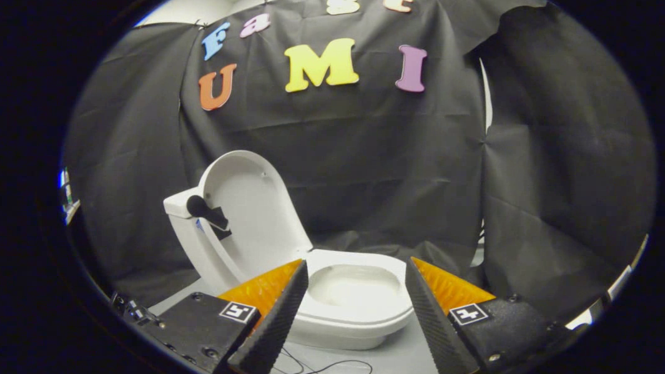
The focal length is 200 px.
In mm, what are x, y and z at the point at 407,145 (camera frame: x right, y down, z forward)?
(405, -265, 1027)

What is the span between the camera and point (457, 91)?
750 millimetres

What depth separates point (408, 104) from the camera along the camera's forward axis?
925mm

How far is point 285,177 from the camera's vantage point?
3.975 ft

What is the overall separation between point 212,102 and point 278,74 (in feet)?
1.69

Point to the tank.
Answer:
(182, 205)

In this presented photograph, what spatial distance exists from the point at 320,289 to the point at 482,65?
1.29 m

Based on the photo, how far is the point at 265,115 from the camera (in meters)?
1.07

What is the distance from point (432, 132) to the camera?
3.065 ft

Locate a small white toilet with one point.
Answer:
(338, 306)

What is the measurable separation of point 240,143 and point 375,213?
98.9cm

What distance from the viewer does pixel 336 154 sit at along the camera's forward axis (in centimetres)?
111.1

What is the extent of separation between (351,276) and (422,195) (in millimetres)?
731

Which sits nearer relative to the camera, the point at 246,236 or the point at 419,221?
the point at 246,236

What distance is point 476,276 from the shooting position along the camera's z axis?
806mm

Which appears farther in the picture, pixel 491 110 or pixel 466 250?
pixel 466 250

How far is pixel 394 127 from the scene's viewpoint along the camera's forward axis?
100.1 centimetres

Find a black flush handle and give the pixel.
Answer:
(207, 210)

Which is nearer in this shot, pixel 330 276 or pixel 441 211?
pixel 330 276

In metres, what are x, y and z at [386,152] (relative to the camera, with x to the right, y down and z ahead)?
(0.292, -0.218, 1.067)
